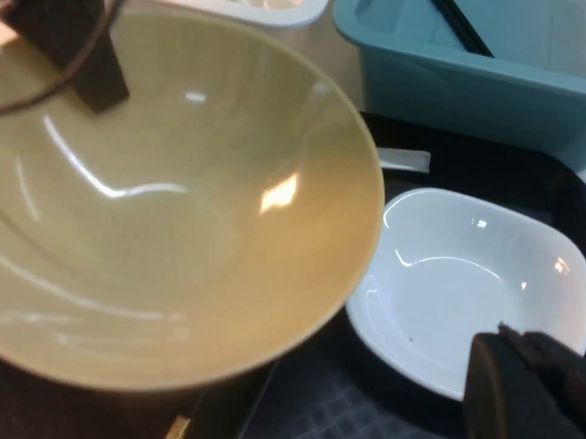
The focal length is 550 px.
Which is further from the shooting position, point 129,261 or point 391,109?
point 391,109

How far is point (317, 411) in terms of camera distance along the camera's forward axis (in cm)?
29.0

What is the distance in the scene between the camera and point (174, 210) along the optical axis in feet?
1.131

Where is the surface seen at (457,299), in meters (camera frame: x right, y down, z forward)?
(0.099, 0.048, 0.331)

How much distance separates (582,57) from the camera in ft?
1.613

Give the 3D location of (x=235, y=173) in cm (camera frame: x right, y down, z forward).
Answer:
(-3.6, -2.9, 34.6)

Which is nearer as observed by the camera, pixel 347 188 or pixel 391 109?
pixel 347 188

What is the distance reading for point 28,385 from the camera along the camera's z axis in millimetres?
297

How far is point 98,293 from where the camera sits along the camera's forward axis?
298 millimetres

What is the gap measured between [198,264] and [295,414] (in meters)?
0.101

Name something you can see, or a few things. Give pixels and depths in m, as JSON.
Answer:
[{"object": "dish", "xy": [455, 275], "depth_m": 0.341}, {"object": "spoon", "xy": [403, 160], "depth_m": 0.393}]

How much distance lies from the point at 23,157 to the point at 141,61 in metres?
0.085

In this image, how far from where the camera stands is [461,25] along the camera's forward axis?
50.3 centimetres

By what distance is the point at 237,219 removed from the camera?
338mm

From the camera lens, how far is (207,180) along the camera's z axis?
13.79 inches

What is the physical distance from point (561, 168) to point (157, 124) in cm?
27.8

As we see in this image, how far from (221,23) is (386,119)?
154 mm

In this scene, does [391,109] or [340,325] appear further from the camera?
[391,109]
